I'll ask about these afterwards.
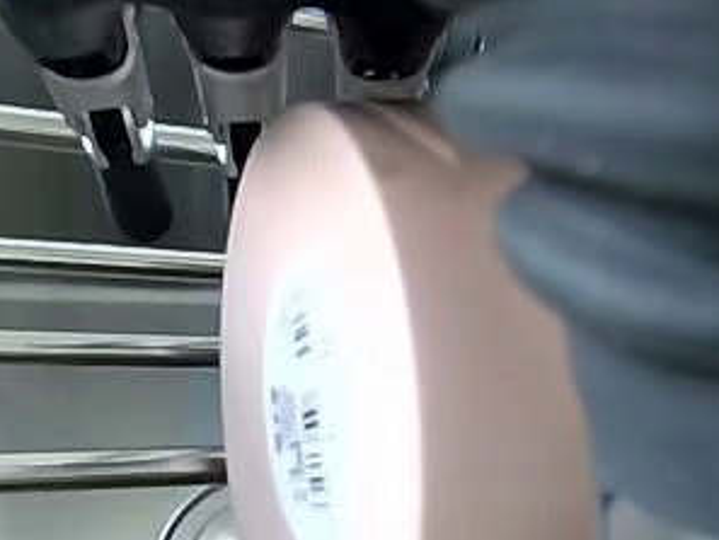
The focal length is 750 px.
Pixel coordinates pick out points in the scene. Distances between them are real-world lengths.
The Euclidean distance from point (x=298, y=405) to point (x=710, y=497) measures 2.2 in.
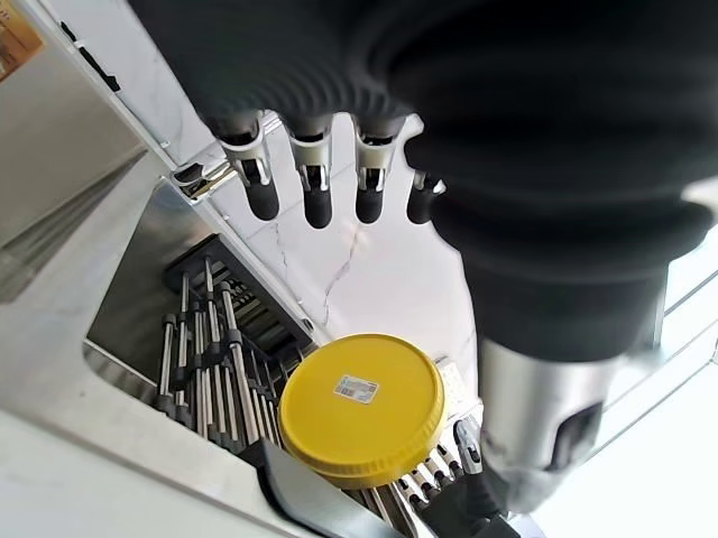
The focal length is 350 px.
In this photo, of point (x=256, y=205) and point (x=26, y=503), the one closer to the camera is point (x=26, y=503).
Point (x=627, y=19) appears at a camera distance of 1.4 in.
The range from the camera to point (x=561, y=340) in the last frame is 2.4 in.
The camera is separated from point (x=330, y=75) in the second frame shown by 2.5 in.
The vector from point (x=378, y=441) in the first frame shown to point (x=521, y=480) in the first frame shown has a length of 0.6 in.
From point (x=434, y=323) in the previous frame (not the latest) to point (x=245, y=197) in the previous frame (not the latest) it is 2.5 in.
